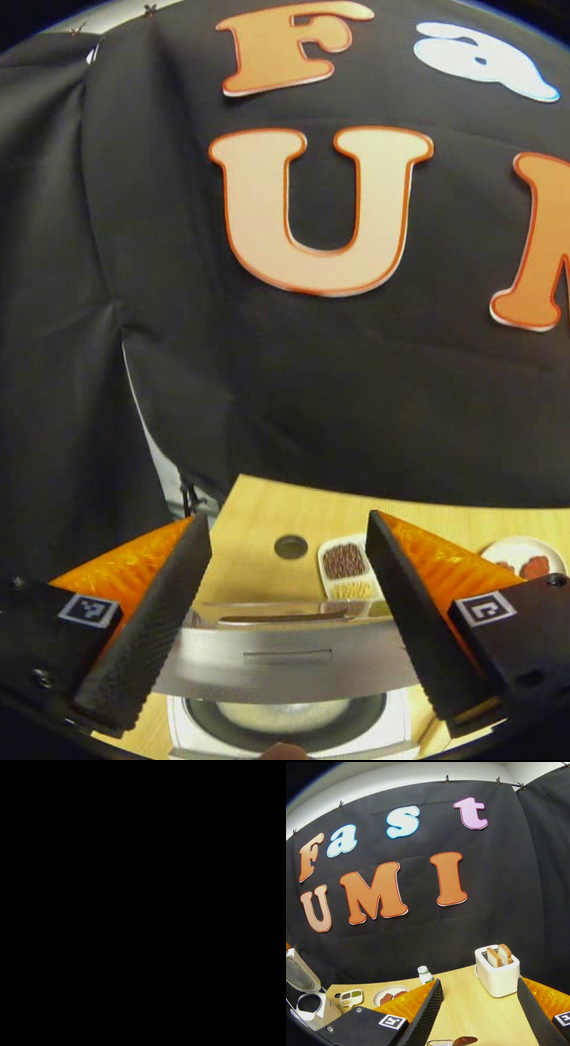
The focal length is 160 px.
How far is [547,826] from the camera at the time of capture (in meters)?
0.64

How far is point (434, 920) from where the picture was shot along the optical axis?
81.9 cm

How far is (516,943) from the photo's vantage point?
0.80 m

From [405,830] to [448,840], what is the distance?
10.02 inches

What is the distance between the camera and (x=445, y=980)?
68.8cm

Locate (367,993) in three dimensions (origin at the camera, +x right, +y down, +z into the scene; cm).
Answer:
(-37.4, 51.7, 67.9)

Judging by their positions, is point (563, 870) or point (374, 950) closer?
point (563, 870)

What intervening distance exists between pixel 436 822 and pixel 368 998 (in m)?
1.10

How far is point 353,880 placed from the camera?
2.639 ft

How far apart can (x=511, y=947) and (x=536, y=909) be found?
1.007 ft

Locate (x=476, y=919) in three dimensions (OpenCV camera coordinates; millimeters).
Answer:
(258, 92, 808)

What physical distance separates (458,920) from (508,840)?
612 millimetres

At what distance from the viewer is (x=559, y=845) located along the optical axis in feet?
1.90

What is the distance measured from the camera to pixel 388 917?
2.700 ft

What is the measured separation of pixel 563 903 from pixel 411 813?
1.03m

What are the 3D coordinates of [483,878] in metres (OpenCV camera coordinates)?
(0.290, -0.154, 0.787)

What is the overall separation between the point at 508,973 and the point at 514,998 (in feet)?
0.45

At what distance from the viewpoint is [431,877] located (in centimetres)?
79.6

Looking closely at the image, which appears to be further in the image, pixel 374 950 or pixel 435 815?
pixel 374 950

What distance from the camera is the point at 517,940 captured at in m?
0.80
